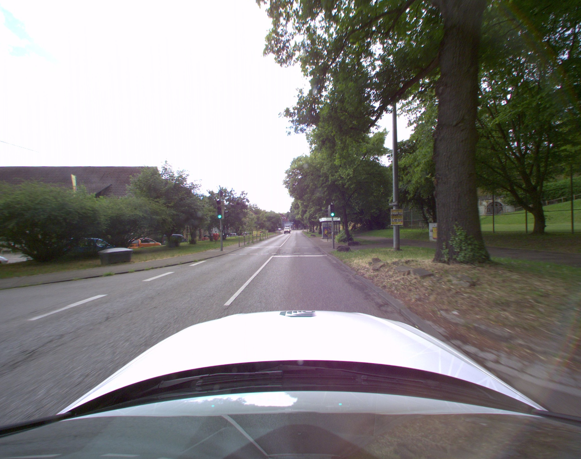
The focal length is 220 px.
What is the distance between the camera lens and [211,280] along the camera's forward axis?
690 cm

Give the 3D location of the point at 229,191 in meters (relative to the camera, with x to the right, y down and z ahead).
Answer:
(-9.04, -4.99, 30.27)

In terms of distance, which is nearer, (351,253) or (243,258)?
(351,253)

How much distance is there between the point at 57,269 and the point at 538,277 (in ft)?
49.5

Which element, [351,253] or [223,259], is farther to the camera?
[223,259]

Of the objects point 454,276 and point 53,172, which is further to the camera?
point 53,172

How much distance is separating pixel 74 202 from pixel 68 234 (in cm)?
149

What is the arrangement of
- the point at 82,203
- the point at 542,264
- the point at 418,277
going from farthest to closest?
the point at 82,203 > the point at 542,264 > the point at 418,277

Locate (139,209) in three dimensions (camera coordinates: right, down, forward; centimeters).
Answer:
(-1005, -120, 1412)

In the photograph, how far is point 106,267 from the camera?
9.42 metres

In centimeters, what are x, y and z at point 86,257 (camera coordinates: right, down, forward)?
(-1176, 161, 1228)

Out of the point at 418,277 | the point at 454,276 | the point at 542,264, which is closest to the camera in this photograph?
the point at 454,276

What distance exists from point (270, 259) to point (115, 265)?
7045 mm

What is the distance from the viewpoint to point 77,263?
10511 millimetres

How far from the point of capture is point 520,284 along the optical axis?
3836mm

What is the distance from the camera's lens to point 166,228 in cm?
1514

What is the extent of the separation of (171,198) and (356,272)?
55.2 ft

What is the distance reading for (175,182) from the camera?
62.0ft

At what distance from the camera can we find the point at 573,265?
19.0ft

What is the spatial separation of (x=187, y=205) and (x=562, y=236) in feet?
79.3

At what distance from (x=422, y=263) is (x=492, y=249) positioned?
7773 millimetres

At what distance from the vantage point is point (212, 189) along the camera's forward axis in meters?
30.5

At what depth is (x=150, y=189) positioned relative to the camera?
57.2 feet
